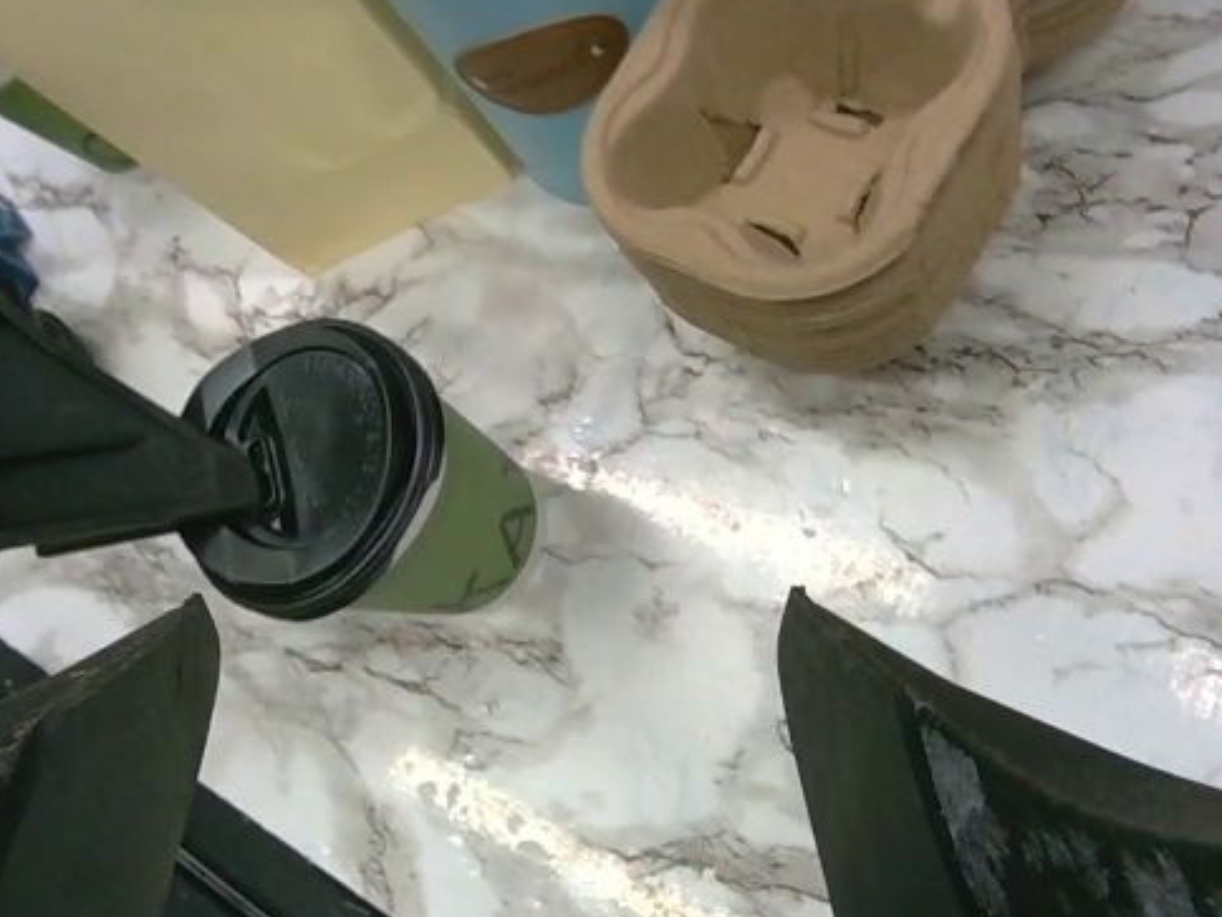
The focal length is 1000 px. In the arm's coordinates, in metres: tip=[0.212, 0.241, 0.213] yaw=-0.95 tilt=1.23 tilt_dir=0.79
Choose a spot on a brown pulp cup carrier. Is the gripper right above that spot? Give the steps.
Brown pulp cup carrier: at (806, 137)
Spot straight below the gripper: (785, 736)
Gap right in the picture ≈ 0.036 m
Gap up in the picture ≈ 0.173 m
Picture right, in the arm's axes = (cos(yaw), sin(yaw)) = (cos(-0.95), sin(-0.95)) = (0.582, -0.813)
Picture up, in the arm's axes = (-sin(yaw), cos(yaw)) = (0.813, 0.582)
Move = gap right × picture right + gap up × picture up = 0.036 × (0.582, -0.813) + 0.173 × (0.813, 0.582) = (0.162, 0.071) m
New position = tip + move = (0.212, 0.241) + (0.162, 0.071) = (0.374, 0.312) m
Distance to move = √(0.162² + 0.071²) = 0.177 m
Lined up (within 0.02 m)? 0.177 ≥ 0.02, so no
